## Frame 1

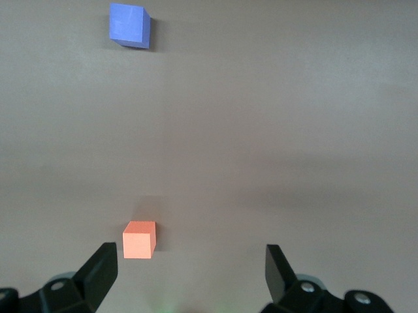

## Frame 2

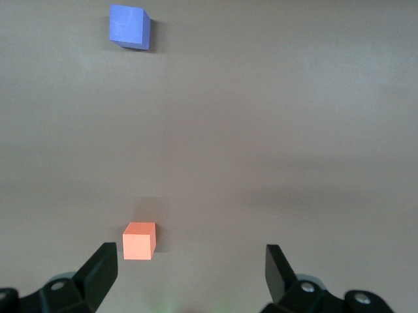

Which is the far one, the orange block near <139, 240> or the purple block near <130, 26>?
The orange block
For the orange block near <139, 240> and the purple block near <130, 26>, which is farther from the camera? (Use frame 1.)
The orange block
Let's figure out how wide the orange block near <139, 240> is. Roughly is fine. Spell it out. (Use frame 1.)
Eight centimetres
